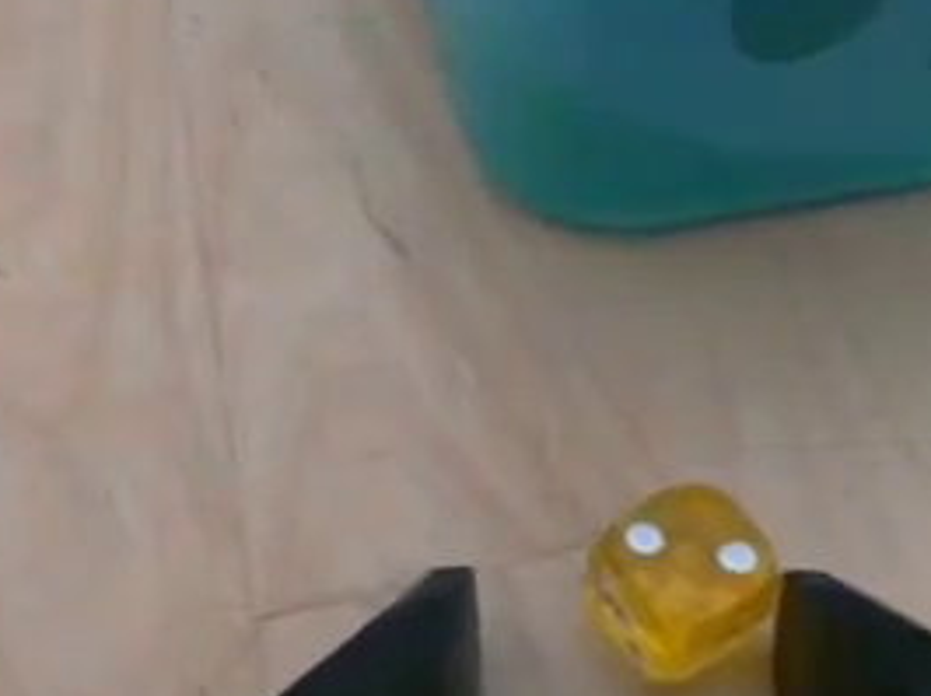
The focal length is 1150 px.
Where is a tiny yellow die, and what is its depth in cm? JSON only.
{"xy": [680, 578], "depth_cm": 11.0}
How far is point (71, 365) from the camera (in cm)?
13.3
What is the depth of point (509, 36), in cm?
12.1
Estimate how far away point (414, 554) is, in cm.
12.2
